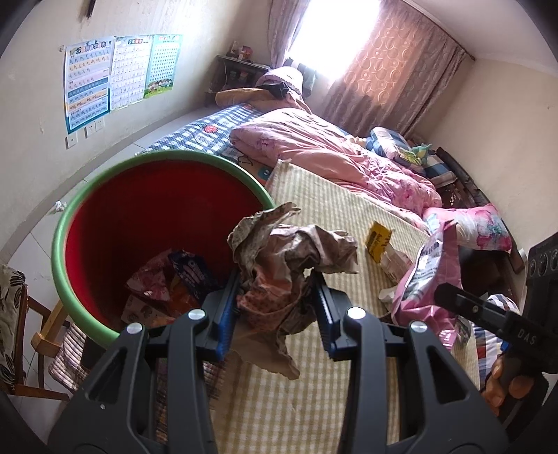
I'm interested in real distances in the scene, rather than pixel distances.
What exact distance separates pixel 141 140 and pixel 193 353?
2082 mm

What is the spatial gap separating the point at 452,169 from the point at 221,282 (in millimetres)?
2318

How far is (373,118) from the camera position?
243.1cm

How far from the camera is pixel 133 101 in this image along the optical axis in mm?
1246

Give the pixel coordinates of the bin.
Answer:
(70,224)

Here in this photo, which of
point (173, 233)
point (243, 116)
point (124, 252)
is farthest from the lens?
point (243, 116)

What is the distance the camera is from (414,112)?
2126 millimetres

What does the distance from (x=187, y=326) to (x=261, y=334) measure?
4.6 centimetres

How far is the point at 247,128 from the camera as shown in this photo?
0.979 m

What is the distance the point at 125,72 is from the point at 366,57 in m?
2.582

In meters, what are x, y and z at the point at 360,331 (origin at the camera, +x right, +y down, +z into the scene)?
(0.028, 0.039, 0.063)

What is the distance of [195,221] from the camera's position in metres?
0.308

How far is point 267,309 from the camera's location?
87 mm

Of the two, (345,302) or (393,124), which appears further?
(393,124)

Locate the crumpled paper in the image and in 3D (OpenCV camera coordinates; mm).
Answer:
(289, 258), at (5, 18, 95)

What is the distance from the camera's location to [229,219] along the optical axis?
11.44 inches

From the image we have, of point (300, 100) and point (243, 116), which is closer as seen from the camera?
point (243, 116)

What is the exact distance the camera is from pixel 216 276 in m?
0.324

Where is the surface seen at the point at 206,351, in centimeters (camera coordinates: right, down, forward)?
(-2.4, 4.4, 5.9)
